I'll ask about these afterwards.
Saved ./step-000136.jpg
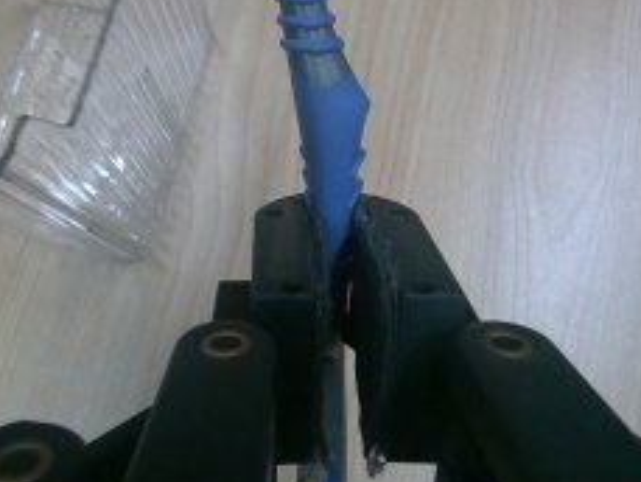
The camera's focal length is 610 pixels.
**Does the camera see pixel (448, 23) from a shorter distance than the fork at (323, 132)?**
No

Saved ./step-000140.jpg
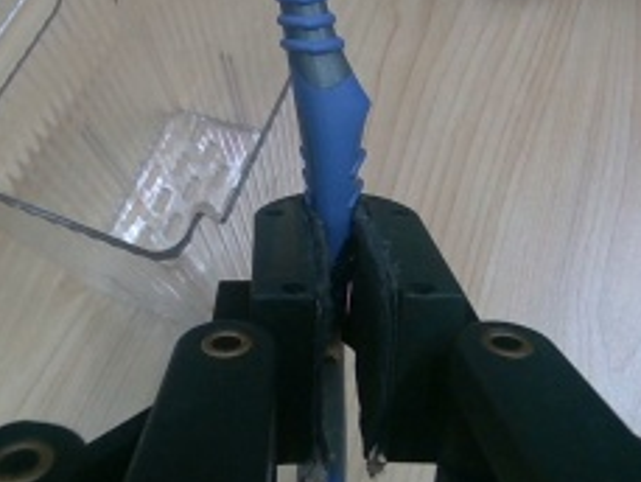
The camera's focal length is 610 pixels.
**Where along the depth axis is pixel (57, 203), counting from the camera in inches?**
9.3 inches

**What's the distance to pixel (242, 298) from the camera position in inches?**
3.6 inches

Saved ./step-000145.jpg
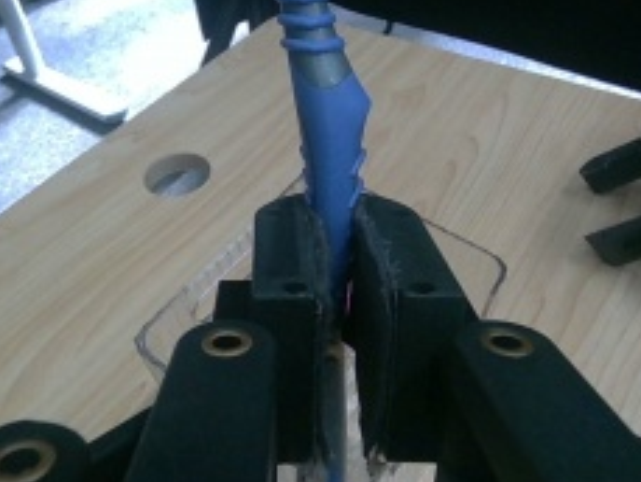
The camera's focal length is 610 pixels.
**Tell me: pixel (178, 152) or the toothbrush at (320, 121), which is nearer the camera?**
The toothbrush at (320, 121)

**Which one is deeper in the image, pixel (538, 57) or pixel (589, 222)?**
Pixel (538, 57)

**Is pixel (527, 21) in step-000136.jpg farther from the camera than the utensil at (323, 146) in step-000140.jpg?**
Yes

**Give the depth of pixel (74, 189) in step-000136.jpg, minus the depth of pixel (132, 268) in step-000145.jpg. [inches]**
-9.2 inches

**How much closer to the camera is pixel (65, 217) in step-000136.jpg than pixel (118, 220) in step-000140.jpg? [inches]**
4.8 inches

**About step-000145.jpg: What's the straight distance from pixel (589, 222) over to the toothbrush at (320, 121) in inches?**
13.4 inches

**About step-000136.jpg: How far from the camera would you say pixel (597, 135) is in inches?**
8.9 inches

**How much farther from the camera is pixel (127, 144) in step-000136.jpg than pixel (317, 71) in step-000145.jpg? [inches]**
3.2 inches

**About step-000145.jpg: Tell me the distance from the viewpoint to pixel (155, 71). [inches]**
68.1 inches

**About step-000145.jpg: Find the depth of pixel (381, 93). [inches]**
19.9 inches

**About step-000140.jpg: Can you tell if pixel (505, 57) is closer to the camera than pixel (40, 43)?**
No

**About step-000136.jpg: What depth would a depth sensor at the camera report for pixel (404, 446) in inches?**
3.3 inches

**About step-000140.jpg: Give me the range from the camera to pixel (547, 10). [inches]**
12.2 inches

